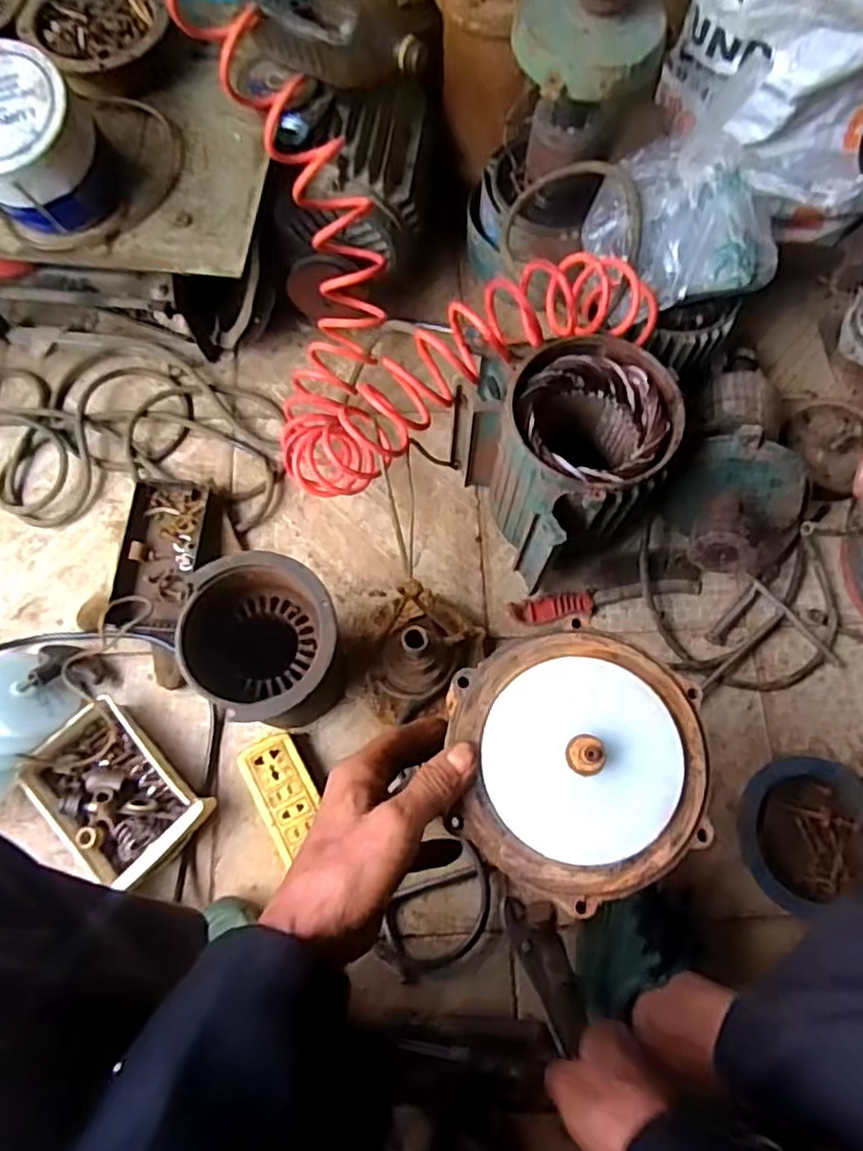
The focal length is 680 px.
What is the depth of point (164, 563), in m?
0.77
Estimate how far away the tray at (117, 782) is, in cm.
70.0
